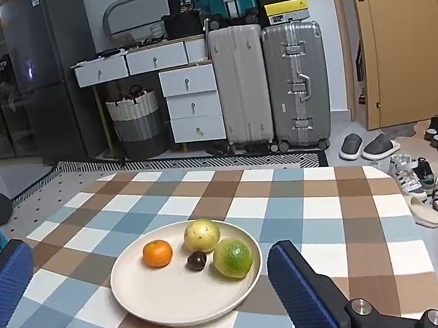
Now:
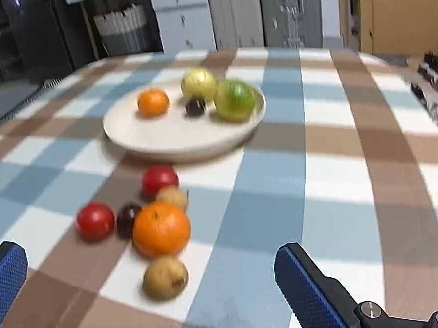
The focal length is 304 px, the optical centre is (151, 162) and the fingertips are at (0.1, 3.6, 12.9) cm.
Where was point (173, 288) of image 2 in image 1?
out of view
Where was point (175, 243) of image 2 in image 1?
out of view
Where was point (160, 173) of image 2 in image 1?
out of view
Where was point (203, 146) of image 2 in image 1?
[199, 317]
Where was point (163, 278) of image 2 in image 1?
out of view
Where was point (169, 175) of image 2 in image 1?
out of view
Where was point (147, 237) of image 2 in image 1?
out of view
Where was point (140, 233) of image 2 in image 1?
out of view
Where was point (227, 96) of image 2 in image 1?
[225, 258]
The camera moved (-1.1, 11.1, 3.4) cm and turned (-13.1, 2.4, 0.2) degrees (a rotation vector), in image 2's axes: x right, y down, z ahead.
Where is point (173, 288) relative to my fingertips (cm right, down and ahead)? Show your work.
Match in image 1: out of view, so can't triangulate
Depth ≈ 17.9 cm
Right of the camera ≈ 1.4 cm
Down from the camera ≈ 7.9 cm
Offset = (right, down, depth) - fingertips = (1.4, 7.9, 17.9) - (0.1, 3.6, 12.9) = (1.3, 4.3, 5.0) cm
Would closing now pinch that exact spot? no
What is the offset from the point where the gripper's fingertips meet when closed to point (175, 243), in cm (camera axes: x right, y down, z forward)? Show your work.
Match in image 1: out of view, so can't triangulate
Depth ≈ 20.7 cm
Right of the camera ≈ 1.7 cm
Down from the camera ≈ 5.7 cm
Offset = (right, down, depth) - fingertips = (1.7, 5.7, 20.7) - (0.1, 3.6, 12.9) = (1.6, 2.1, 7.8) cm
Would closing now pinch that exact spot? no
